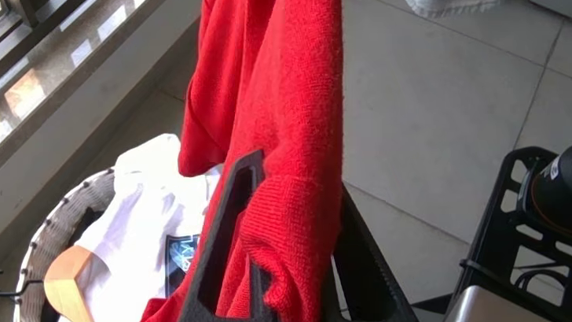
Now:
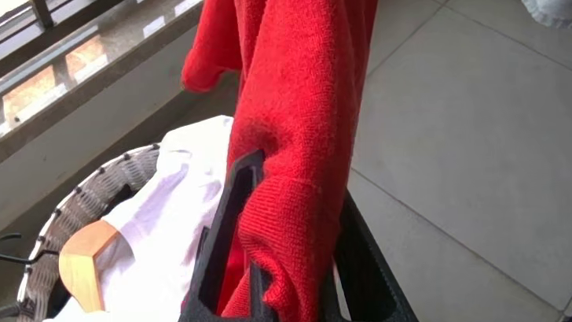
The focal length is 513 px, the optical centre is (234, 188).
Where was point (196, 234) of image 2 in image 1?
[161, 242]
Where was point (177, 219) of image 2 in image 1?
[142, 232]
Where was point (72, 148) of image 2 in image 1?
[26, 178]
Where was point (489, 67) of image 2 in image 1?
[389, 39]
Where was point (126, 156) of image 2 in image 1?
[85, 183]
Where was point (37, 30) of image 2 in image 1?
out of view
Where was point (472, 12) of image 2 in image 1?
out of view
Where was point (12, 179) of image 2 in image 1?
out of view
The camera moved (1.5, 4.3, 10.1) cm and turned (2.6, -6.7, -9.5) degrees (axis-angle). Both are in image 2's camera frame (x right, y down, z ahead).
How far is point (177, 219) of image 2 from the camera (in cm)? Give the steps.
Match in image 1: (142, 232)
Lens distortion: small
Corrected for the turn = (142, 232) rotated by (-2.6, 6.7, 9.5) degrees = (195, 244)
Disparity in y = 244 − 219 = 25 px
Pixels from centre = 244 − 188 = 56 px
Depth = (focal length × move down − pixels from centre × move ahead) / disparity = (513 × 4.3 − 56 × 10.1) / 25 = (2205.9 − 565.6) / 25 = 1640.3 / 25 = 65.6 cm
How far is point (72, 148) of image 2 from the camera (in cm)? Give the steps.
Match in image 1: (26, 178)
Lens distortion: small
Corrected for the turn = (26, 178) rotated by (-2.6, 6.7, 9.5) degrees = (95, 173)
Disparity in y = 173 − 148 = 25 px
Pixels from centre = 173 − 188 = -15 px
Depth = (focal length × move down − pixels from centre × move ahead) / disparity = (513 × 4.3 − (-15) × 10.1) / 25 = (2205.9 − (-151.5)) / 25 = 2357.4 / 25 = 94.3 cm
